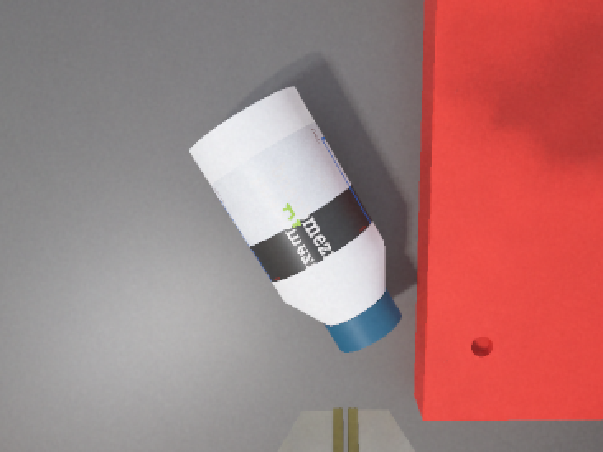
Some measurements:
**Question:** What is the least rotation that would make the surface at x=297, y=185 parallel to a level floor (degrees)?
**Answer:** 17 deg.

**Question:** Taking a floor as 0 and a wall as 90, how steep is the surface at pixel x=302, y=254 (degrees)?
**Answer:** 11 deg.

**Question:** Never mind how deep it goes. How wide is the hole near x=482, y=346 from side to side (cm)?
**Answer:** 0.9 cm.

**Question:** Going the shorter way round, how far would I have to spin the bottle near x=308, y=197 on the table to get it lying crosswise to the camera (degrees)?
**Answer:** 59 deg.

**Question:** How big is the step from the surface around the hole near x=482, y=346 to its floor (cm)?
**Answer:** 0.6 cm.

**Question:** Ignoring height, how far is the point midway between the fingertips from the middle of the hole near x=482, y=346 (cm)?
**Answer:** 7.0 cm.

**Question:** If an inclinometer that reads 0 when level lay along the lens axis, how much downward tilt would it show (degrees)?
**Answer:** 82 deg.

